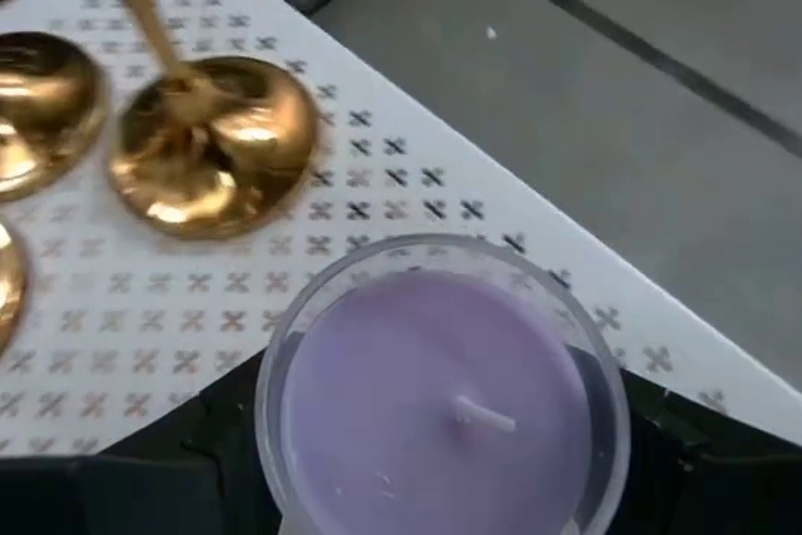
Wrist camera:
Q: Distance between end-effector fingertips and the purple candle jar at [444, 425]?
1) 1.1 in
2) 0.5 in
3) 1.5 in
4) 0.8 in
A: 3
